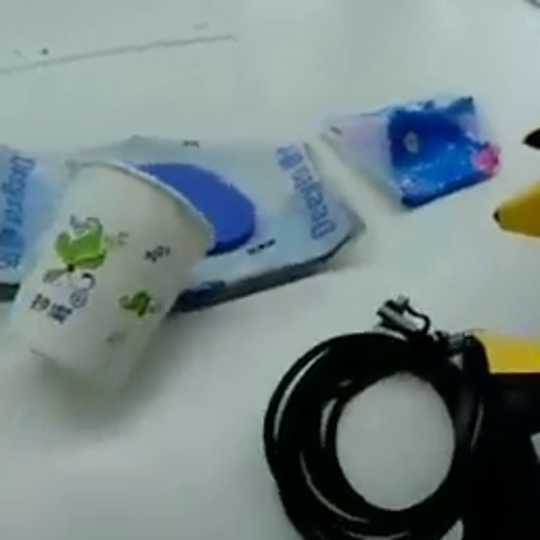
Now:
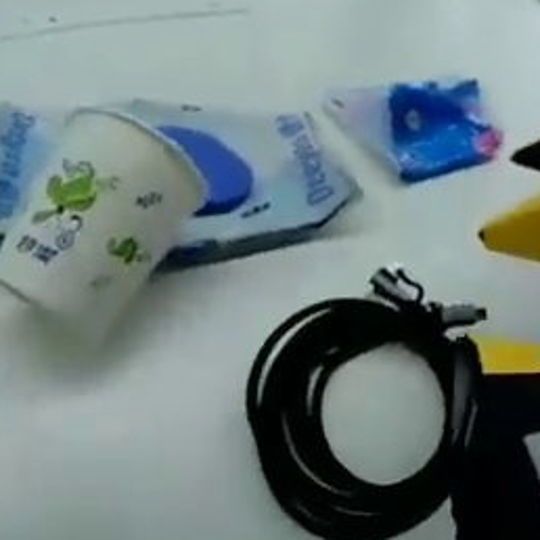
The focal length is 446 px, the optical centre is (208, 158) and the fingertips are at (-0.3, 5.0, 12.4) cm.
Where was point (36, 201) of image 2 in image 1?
[46, 259]
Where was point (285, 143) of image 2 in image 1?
[286, 176]
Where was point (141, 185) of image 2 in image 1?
[148, 239]
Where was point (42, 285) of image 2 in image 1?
[59, 344]
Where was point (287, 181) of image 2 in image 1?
[290, 215]
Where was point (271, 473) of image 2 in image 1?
[291, 506]
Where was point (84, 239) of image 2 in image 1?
[97, 297]
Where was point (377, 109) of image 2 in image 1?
[376, 136]
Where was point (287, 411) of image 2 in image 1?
[304, 447]
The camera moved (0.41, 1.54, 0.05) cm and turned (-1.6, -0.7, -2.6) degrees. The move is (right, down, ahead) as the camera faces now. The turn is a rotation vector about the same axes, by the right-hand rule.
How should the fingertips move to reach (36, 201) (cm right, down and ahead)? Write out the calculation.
Match in image 1: (46, 259)
Lens distortion: too large to triangulate
Depth by eye ≈ 16.5 cm
Right of the camera ≈ -6.7 cm
Down from the camera ≈ 1.7 cm
From the fingertips = (right, down, depth) − fingertips = (-6.7, 1.7, 16.5) − (-0.3, 5.0, 12.4) = (-6.4, -3.3, 4.1) cm
Would the fingertips close on that exact spot? no
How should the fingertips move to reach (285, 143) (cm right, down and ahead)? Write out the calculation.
Match in image 1: (286, 176)
Lens distortion: small
With the camera's turn undone = (286, 176) rotated by (1.6, 0.7, 2.6) degrees = (291, 167)
Parallax in y = 167 − 143 = 24 px
Pixels from centre = 167 − 158 = 9 px
Depth = (focal length × move down − pixels from centre × move ahead) ÷ parallax = (446 × 1.54 − 9 × 0.05) ÷ 24 = (686.84 − 0.45) ÷ 24 = 686.39 ÷ 24 = 28.6 cm
Right of the camera = (x − centre x) × depth ÷ focal length = (285 − 208) × 28.6 ÷ 446 = 4.9 cm
Down from the camera = (y − centre y) × depth ÷ focal length = (143 − 158) × 28.6 ÷ 446 = -1.0 cm
From the fingertips = (right, down, depth) − fingertips = (4.9, -1.0, 28.6) − (-0.3, 5.0, 12.4) = (5.2, -6.0, 16.2) cm
Would the fingertips close on that exact spot? no
